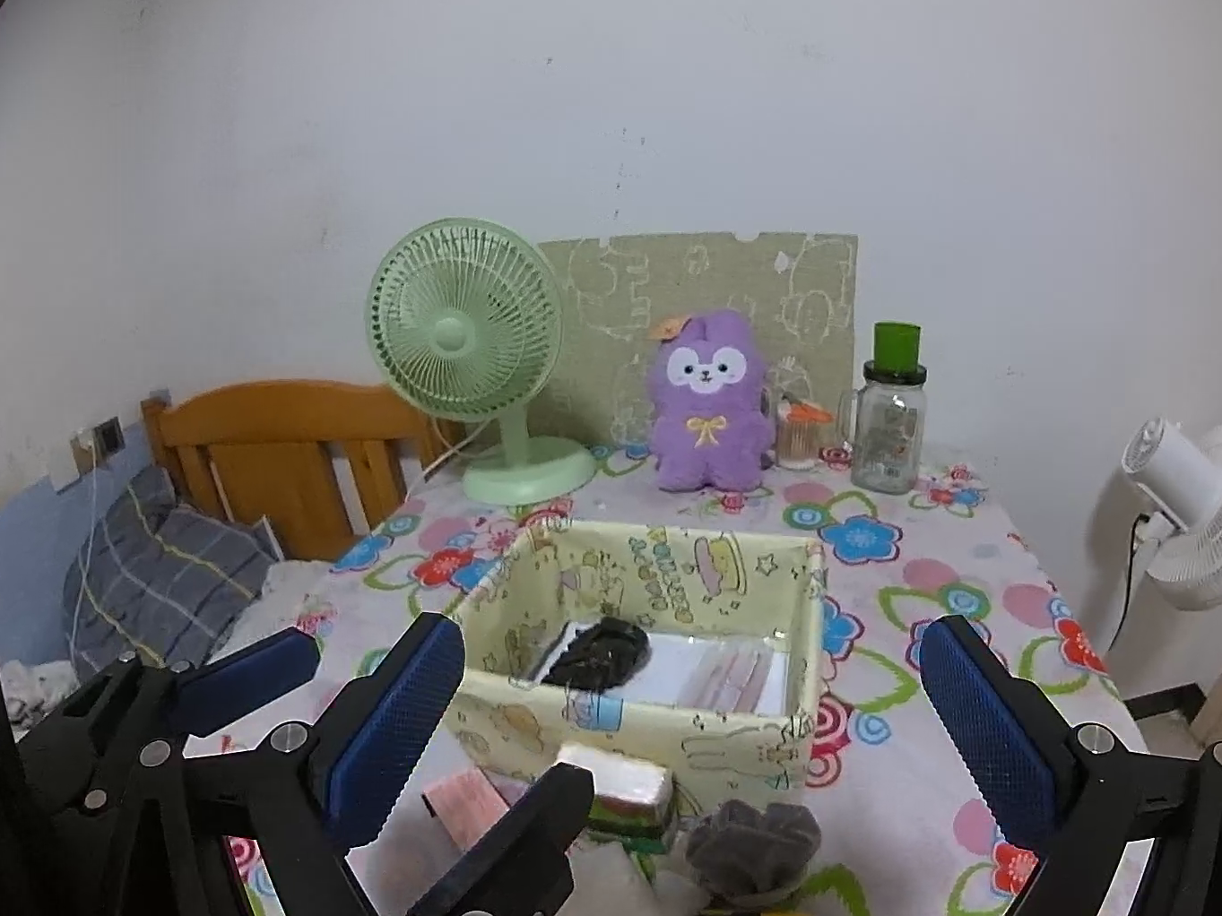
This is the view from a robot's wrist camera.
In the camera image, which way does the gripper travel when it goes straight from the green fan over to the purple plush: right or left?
right
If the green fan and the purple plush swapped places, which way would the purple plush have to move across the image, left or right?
left
